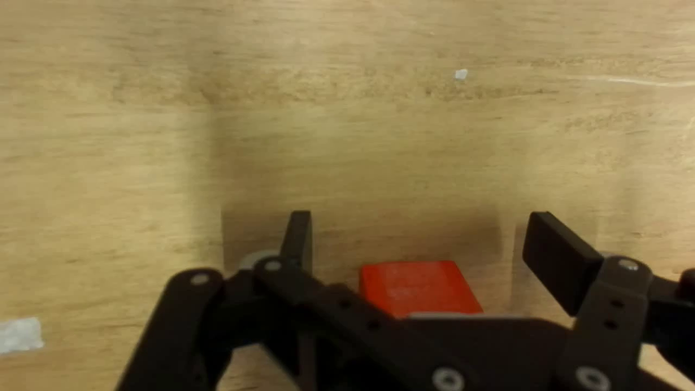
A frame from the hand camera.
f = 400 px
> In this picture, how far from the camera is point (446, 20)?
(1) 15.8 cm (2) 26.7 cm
(1)
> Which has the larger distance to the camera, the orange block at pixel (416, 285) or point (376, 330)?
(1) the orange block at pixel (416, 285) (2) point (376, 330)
(1)
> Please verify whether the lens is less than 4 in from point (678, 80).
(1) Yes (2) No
(2)
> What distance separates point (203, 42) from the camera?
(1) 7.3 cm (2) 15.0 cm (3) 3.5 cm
(2)
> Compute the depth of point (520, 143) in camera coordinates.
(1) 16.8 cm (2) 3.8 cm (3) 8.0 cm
(1)
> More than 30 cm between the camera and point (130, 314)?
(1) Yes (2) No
(2)
